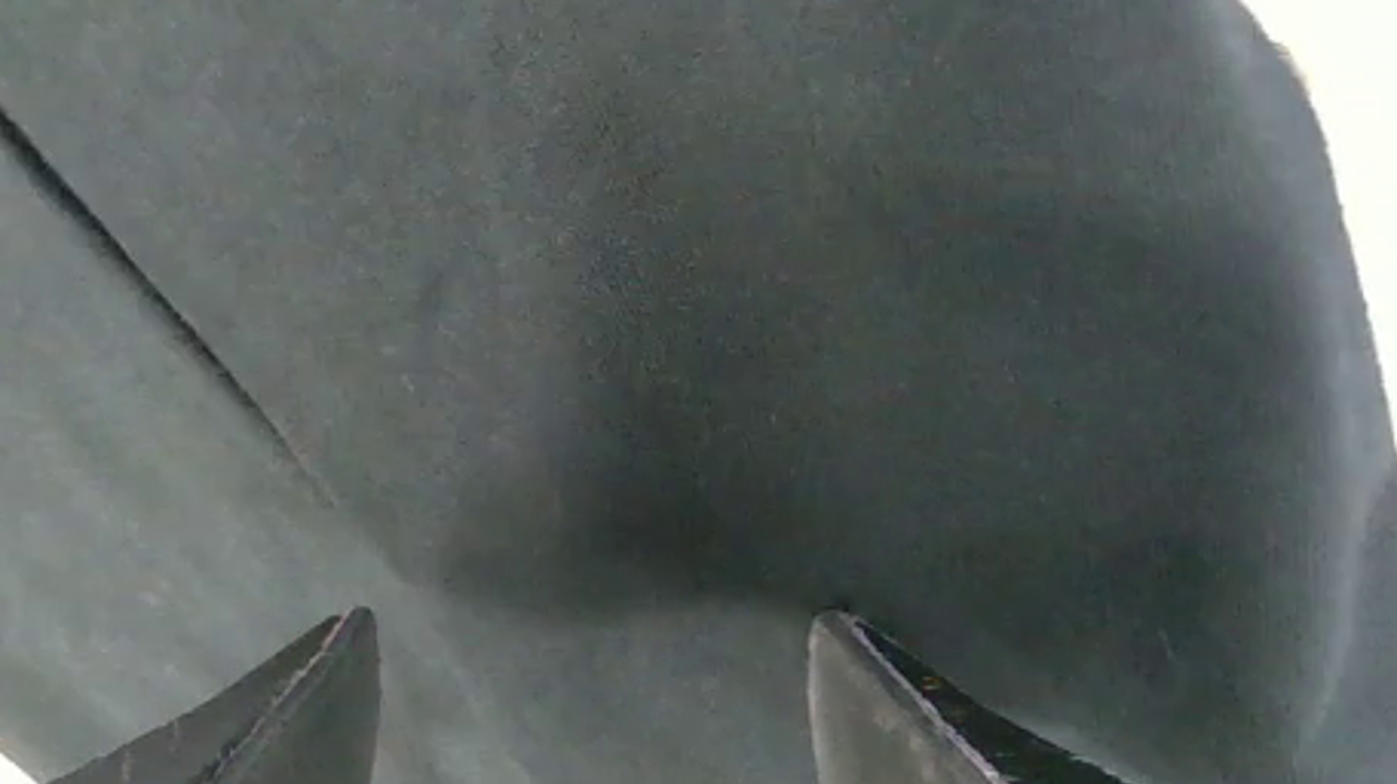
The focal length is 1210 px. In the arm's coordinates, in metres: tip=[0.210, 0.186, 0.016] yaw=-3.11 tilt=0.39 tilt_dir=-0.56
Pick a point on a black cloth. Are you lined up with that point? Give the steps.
Black cloth: at (601, 212)
Spot straight below the gripper: (611, 606)
Error right in the image ≈ 0.000 m
Error up in the image ≈ 0.054 m
Image right, in the arm's axes = (cos(yaw), sin(yaw)) = (cos(-3.11), sin(-3.11)) = (-1.000, -0.032)
Image up, in the arm's axes = (-sin(yaw), cos(yaw)) = (0.032, -1.000)
Move = error right × image right + error up × image up = 0.000 × (-1.000, -0.032) + 0.054 × (0.032, -1.000) = (0.002, -0.054) m
Target = tip + move = (0.210, 0.186) + (0.002, -0.054) = (0.212, 0.132) m
Length of the move = √(0.002² + (-0.054)²) = 0.054 m
Lined up (within 0.02 m)? 0.054 ≥ 0.02, so no
